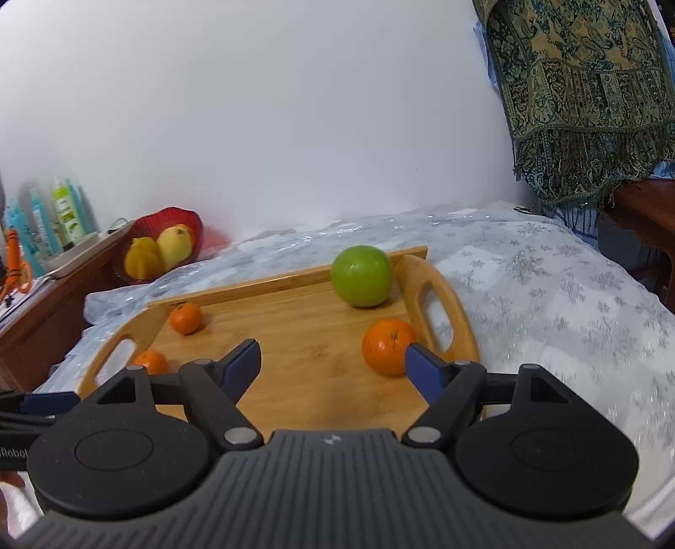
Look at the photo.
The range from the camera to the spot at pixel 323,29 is 512 millimeters.
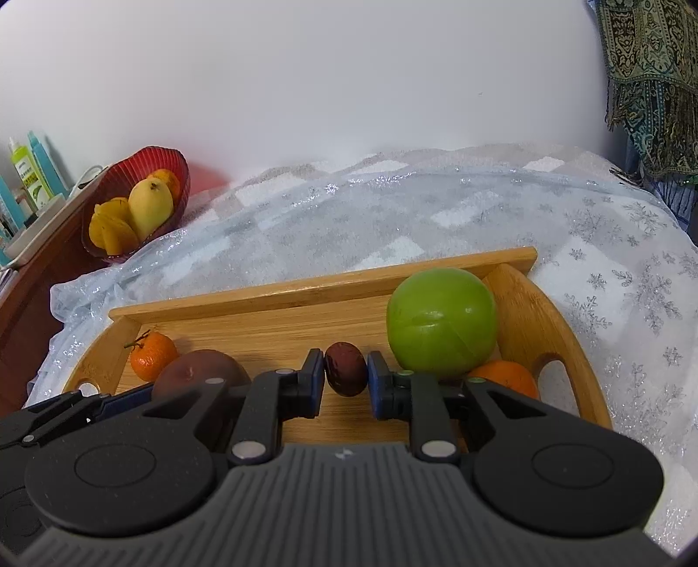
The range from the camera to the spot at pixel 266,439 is 60 millimeters.
